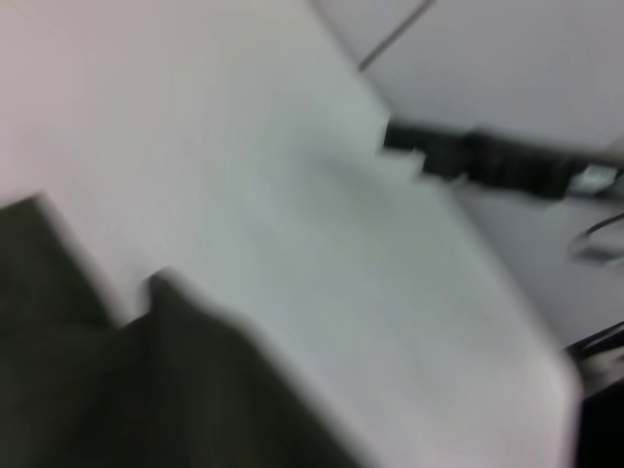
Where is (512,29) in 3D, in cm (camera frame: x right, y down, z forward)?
(19.0, -19.2, 55.2)

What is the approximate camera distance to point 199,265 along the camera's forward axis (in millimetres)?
339

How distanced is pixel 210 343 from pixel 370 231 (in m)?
0.236

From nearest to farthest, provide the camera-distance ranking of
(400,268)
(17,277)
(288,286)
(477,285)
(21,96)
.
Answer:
(17,277)
(21,96)
(288,286)
(400,268)
(477,285)

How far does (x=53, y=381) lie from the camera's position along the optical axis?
0.246 metres

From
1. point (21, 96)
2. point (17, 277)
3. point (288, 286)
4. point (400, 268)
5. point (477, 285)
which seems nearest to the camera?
point (17, 277)

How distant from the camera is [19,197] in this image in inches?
10.93

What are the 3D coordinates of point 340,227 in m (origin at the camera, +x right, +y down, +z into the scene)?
(0.029, -0.008, 0.482)

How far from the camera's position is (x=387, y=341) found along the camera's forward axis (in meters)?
0.439

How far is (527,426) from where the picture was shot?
1.723 ft

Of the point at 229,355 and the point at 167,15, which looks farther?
the point at 167,15

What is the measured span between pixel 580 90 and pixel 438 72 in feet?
0.429

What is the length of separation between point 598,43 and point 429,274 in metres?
0.253

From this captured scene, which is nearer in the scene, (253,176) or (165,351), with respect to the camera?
(165,351)

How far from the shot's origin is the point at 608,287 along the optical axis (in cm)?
61.3

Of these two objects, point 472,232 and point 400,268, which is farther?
point 472,232

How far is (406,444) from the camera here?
0.397 meters

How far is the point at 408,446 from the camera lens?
0.397 meters

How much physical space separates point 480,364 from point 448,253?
0.420 ft

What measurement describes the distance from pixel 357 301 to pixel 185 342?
0.553 feet

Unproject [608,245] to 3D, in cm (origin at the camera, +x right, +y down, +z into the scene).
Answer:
(30.1, 0.8, 59.6)

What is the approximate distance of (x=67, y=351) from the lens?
0.845 feet

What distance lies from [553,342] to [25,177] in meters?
0.569
